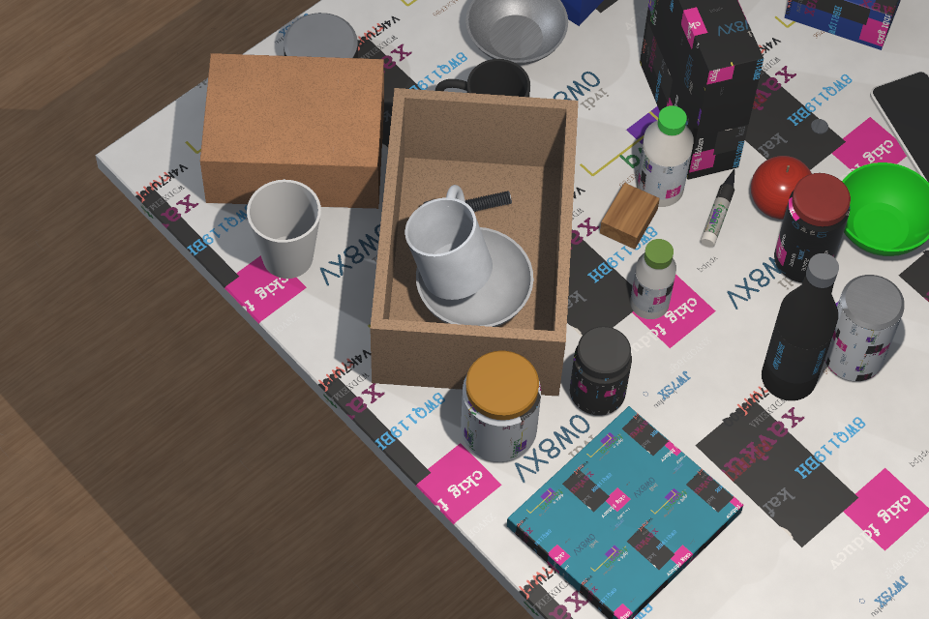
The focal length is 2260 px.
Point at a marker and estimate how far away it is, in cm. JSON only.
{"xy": [718, 212], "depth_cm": 250.4}
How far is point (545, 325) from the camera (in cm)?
244.4
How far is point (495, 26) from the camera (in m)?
2.640
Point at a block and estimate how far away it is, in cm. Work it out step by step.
Position in the image: (629, 216)
Edges: (615, 240), (643, 192)
Size in pixels = sqrt((643 - 615)^2 + (240 - 192)^2) = 56 px
Actual size: about 6.3 cm
Depth = focal length * actual size / size in pixels = 2260 * 6.3 / 56 = 254.2 cm
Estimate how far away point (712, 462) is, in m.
2.370
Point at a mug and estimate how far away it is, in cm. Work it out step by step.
Position in the image: (449, 247)
Edges: (429, 201), (469, 295)
Size in pixels = sqrt((469 - 429)^2 + (295 - 201)^2) = 102 px
Actual size: about 10.8 cm
Depth = focal length * actual size / size in pixels = 2260 * 10.8 / 102 = 239.3 cm
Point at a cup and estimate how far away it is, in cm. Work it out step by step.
Position in the image: (284, 226)
Edges: (284, 180), (284, 278)
Size in pixels = 278 - 180 = 98 px
Actual size: about 10.9 cm
Depth = focal length * actual size / size in pixels = 2260 * 10.9 / 98 = 251.4 cm
